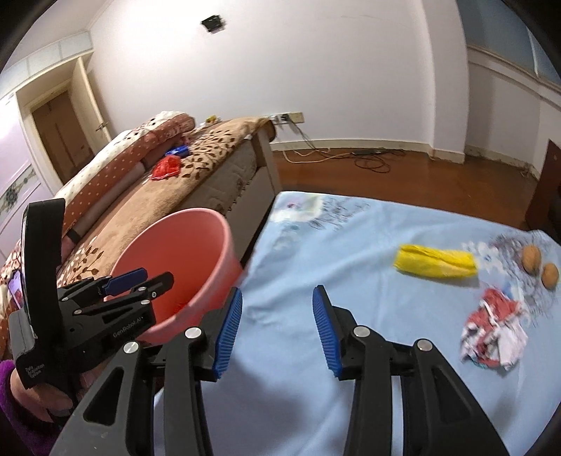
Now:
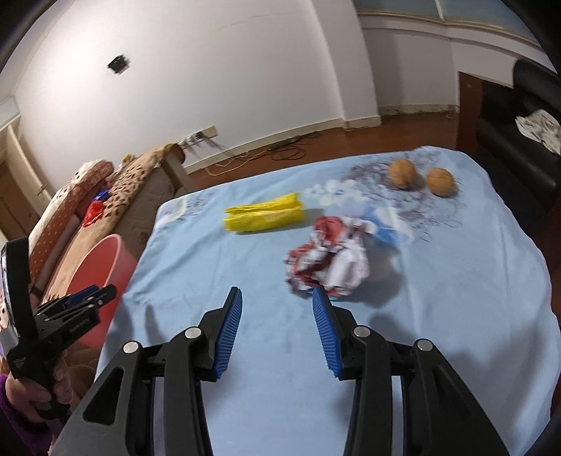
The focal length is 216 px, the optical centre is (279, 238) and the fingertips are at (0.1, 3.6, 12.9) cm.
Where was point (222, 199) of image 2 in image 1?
[374, 219]
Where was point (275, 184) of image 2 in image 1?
[434, 225]
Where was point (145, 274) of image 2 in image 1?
[265, 283]
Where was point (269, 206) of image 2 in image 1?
[451, 259]
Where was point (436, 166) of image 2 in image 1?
[549, 258]
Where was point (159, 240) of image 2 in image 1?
[286, 242]
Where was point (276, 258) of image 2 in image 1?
[441, 314]
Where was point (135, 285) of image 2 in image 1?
[250, 295]
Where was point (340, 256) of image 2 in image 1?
[508, 335]
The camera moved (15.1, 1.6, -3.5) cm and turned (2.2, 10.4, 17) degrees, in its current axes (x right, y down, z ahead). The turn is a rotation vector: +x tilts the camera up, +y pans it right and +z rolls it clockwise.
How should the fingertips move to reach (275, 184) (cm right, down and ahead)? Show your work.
Same point in image 1: (434, 225)
Lens distortion: too large to triangulate
Estimated depth ~ 29.6 cm
Right of the camera = (x - centre x) * depth / focal length = (275 - 279) * 29.6 / 216 = -0.5 cm
Down from the camera = (y - centre y) * depth / focal length = (184 - 238) * 29.6 / 216 = -7.4 cm
Offset = (right, down, depth) - fingertips = (-0.5, -7.4, 29.6) - (0.1, 3.6, 12.9) = (-0.6, -11.0, 16.7) cm
Would closing now pinch that exact spot? no
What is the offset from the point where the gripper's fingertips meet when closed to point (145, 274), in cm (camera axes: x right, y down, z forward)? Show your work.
Same point in image 1: (265, 283)
Lens distortion: too large to triangulate
Estimated depth ~ 26.4 cm
Right of the camera ~ -19.2 cm
Down from the camera ~ 5.2 cm
Offset = (right, down, depth) - fingertips = (-19.2, 5.2, 26.4) - (0.1, 3.6, 12.9) = (-19.3, 1.6, 13.5) cm
Would closing now pinch that exact spot? no
